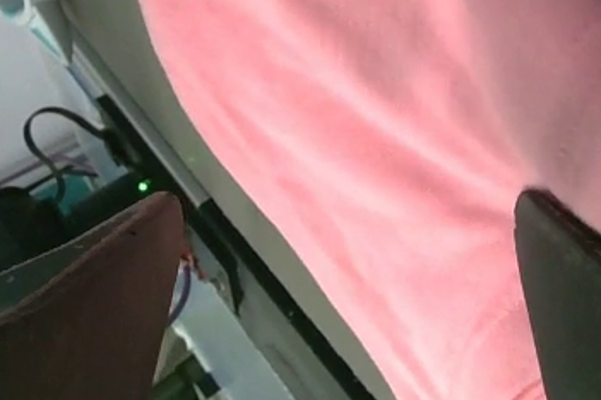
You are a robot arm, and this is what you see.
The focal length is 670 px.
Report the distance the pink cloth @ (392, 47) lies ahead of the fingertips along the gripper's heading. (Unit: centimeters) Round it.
3 cm.

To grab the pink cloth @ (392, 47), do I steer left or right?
Right.

